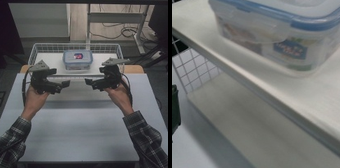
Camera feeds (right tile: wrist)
<question>In terms of depth, which comes first from the camera: the container at pixel (292,20) or the spot at pixel (238,127)?
(a) the container at pixel (292,20)
(b) the spot at pixel (238,127)</question>
<answer>a</answer>
<question>In terms of depth, which comes first from the camera: the spot at pixel (298,38) or the spot at pixel (262,66)?
(a) the spot at pixel (262,66)
(b) the spot at pixel (298,38)</question>
<answer>b</answer>
<question>In terms of depth, which comes first from the camera: the spot at pixel (321,157) or the spot at pixel (210,52)?
(a) the spot at pixel (210,52)
(b) the spot at pixel (321,157)</question>
<answer>a</answer>
<question>What distance is the spot at pixel (247,142) from the camera at?
(a) 0.083 meters
(b) 0.588 meters
(c) 0.306 meters
(d) 0.160 meters</question>
<answer>c</answer>
<question>How far back from the lens is the spot at pixel (269,147)?
(a) 0.599 meters
(b) 0.149 meters
(c) 0.299 meters</question>
<answer>c</answer>
<question>In the actual world, the spot at pixel (238,127) is how far from the container at pixel (292,20)?
(a) 0.057 meters
(b) 0.027 meters
(c) 0.119 meters
(d) 0.247 meters</question>
<answer>d</answer>
